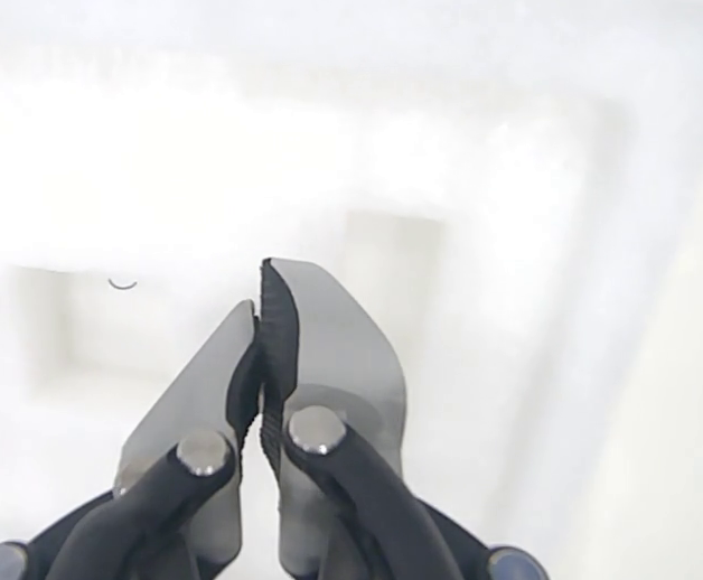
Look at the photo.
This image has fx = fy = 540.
closer to viewer pixel (x=361, y=569) vs pixel (x=8, y=383) = Pixel (x=361, y=569)
closer to viewer pixel (x=146, y=392) vs pixel (x=373, y=464) = Pixel (x=373, y=464)
closer to viewer pixel (x=300, y=357) vs pixel (x=287, y=57) = Pixel (x=300, y=357)
pixel (x=46, y=373) → pixel (x=8, y=383) length = 0.014 metres
estimated depth of pixel (x=46, y=373) = 0.182 metres
